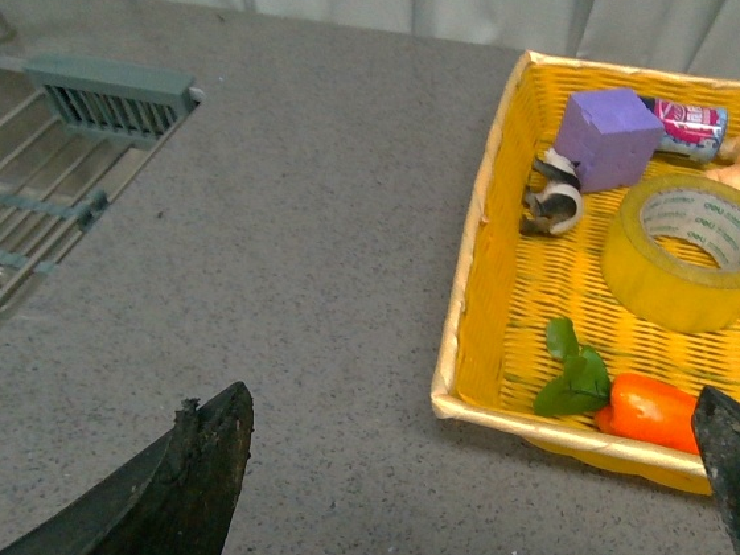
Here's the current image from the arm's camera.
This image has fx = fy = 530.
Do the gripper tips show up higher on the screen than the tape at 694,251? no
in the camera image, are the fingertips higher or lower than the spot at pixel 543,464 higher
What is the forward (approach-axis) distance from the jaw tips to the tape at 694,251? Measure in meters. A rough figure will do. 0.31
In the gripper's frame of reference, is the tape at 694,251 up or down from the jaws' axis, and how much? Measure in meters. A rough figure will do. down: 0.10
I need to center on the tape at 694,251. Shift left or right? right
